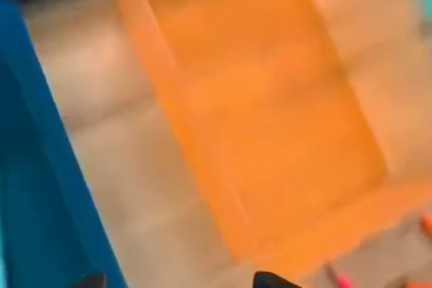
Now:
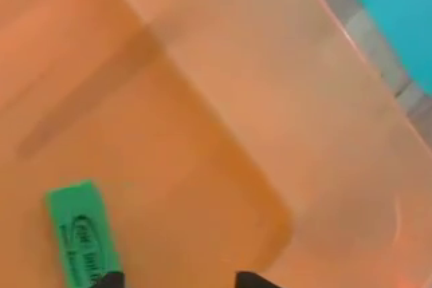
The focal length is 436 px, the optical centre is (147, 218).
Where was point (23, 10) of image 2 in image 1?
[293, 45]
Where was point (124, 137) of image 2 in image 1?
[321, 112]
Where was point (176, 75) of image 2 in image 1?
[350, 91]
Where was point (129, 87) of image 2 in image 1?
[328, 90]
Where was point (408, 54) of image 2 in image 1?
out of view
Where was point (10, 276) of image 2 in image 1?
[261, 156]
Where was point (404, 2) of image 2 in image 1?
out of view
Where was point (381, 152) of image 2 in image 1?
out of view
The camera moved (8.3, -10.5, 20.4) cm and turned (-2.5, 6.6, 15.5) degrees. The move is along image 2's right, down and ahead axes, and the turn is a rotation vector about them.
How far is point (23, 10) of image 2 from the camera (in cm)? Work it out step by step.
Same point in image 1: (293, 45)
Lens distortion: small
Corrected for the turn = (293, 45) rotated by (2.5, -6.6, -15.5) degrees = (189, 1)
Shift in x = 189 - 23 = 166 px
Pixels from centre = 189 - 147 = 42 px
Depth = (focal length * move right - pixels from centre * move ahead) / shift = (436 * 8.3 - 42 * 20.4) / 166 = (3618.8 - 856.8) / 166 = 2762 / 166 = 16.6 cm
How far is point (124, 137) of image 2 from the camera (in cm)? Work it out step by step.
Same point in image 1: (321, 112)
Lens distortion: small
Corrected for the turn = (321, 112) rotated by (2.5, -6.6, -15.5) degrees = (232, 60)
Shift in x = 232 - 124 = 108 px
Pixels from centre = 232 - 147 = 85 px
Depth = (focal length * move right - pixels from centre * move ahead) / shift = (436 * 8.3 - 85 * 20.4) / 108 = (3618.8 - 1734) / 108 = 1884.8 / 108 = 17.5 cm
